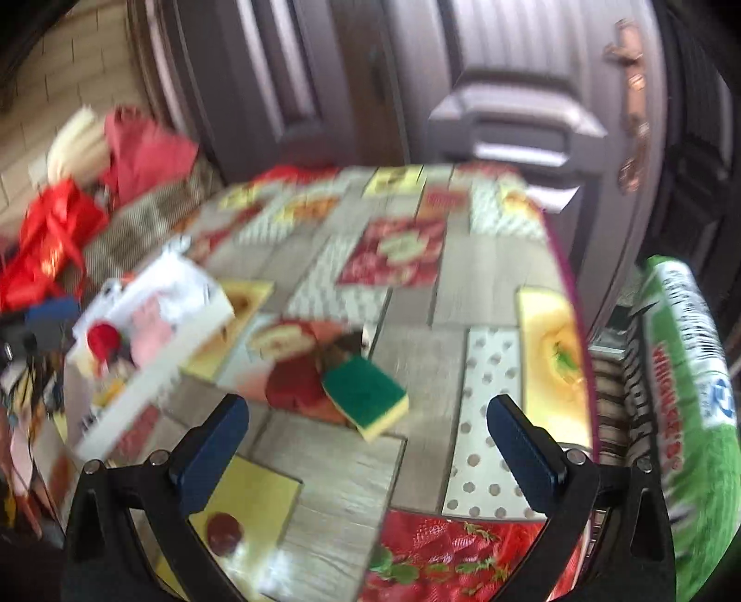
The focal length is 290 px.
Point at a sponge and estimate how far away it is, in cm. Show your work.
Location: (366, 397)
Endpoints: (342, 413), (386, 373)
Size in the image = sqrt((386 - 342)^2 + (413 - 373)^2) = 59 px
True size ≈ 4.4 cm
Distance = focal length * true size / size in the image = 290 * 4.4 / 59 = 21.6 cm
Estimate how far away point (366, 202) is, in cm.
48.7
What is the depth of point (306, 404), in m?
0.234
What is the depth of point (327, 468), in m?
0.190
